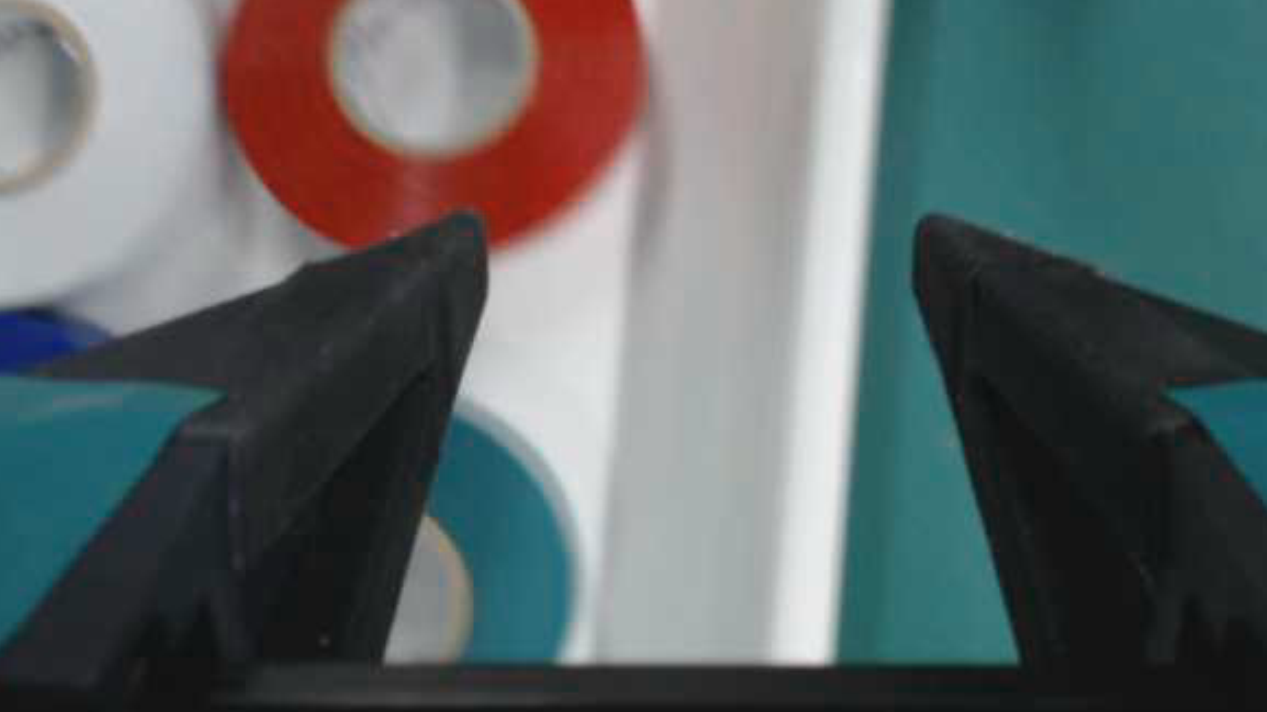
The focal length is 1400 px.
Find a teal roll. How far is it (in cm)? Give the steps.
Location: (500, 555)
Edge pixels: (455, 544), (562, 521)
Span in pixels = sqrt((562 - 455)^2 + (544 - 521)^2) = 109 px
True span ≈ 1.9 cm
Distance = focal length * true span / span in pixels = 1400 * 1.9 / 109 = 24.4 cm
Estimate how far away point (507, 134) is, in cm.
24.2
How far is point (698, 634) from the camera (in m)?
0.23
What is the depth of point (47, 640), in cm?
8.2
